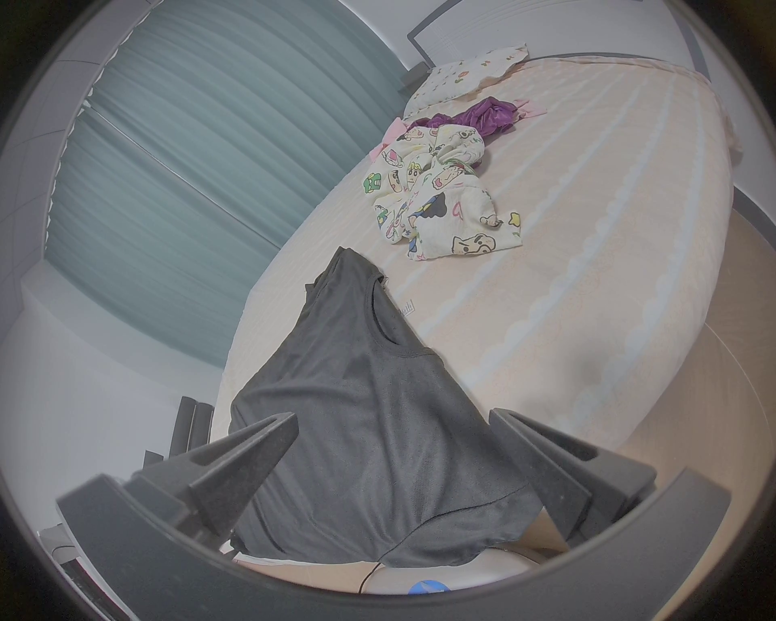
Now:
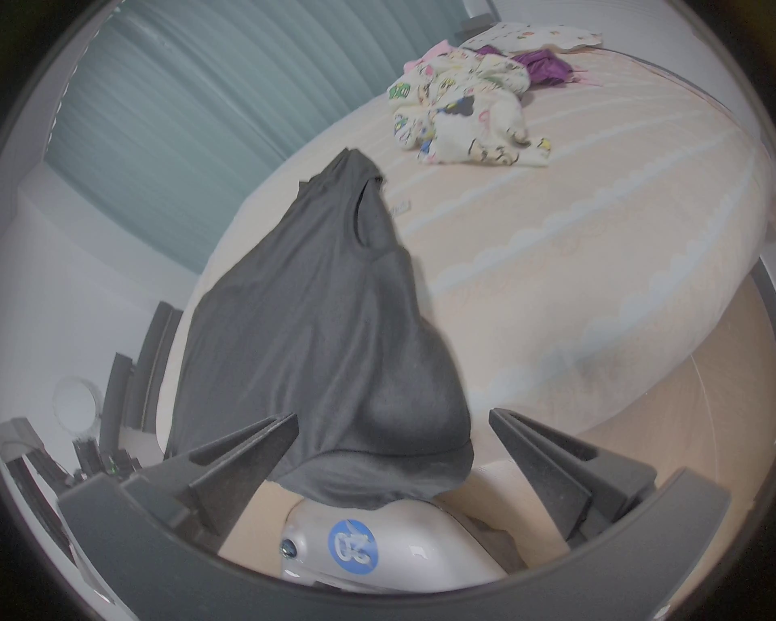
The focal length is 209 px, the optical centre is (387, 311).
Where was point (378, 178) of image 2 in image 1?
[381, 278]
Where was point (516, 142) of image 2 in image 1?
[490, 226]
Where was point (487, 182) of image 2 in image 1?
[474, 276]
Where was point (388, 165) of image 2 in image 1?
[383, 262]
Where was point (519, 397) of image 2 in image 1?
hidden
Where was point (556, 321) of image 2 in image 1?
[552, 400]
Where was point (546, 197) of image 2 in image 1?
[527, 281]
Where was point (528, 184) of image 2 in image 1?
[509, 271]
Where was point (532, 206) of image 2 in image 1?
[517, 296]
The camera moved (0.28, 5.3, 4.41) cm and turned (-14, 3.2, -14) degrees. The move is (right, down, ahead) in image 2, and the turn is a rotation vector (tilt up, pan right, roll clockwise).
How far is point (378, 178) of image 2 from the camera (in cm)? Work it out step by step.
Match in image 1: (381, 278)
Lens distortion: too large to triangulate
Depth ≈ 25.2 cm
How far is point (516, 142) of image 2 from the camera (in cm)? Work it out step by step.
Match in image 1: (490, 226)
Lens distortion: too large to triangulate
Depth ≈ 15.4 cm
